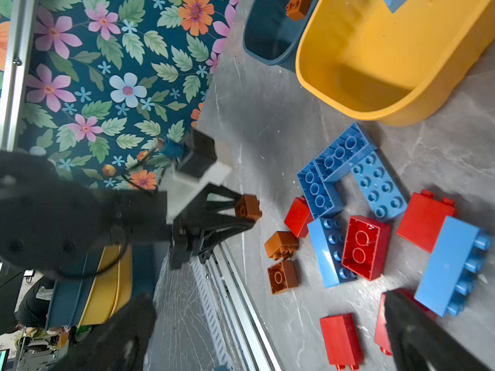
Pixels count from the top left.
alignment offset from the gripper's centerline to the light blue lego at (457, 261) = 13.4 centimeters to the right / 3.7 centimeters down
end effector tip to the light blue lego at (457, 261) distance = 15.0 centimeters
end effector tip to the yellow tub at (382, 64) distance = 26.4 centimeters
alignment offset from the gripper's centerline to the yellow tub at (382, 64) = 13.0 centimeters to the right / 7.1 centimeters up
